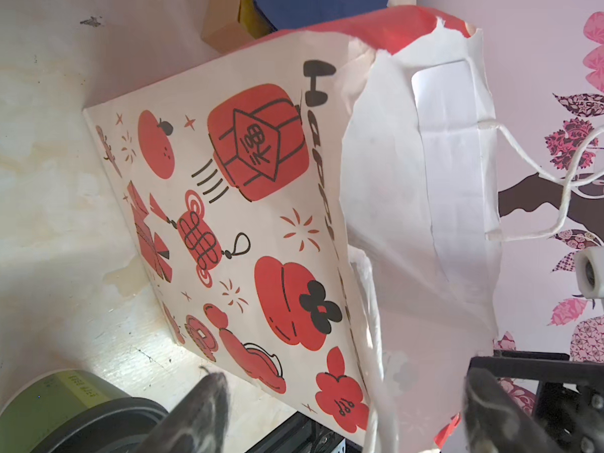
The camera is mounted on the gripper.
| the point at 27,251 distance from viewpoint (mm) | 266 |
| depth of the point at 201,149 (mm) | 180 |
| 3D dist the point at 14,418 to the point at 27,251 (mm) | 98 |
| the point at 535,87 or the point at 456,406 farther away | point at 535,87 |
| closer to viewer the point at 233,96 vs the point at 64,445 | point at 233,96 |
| the point at 14,418 depth (mm) | 239 |
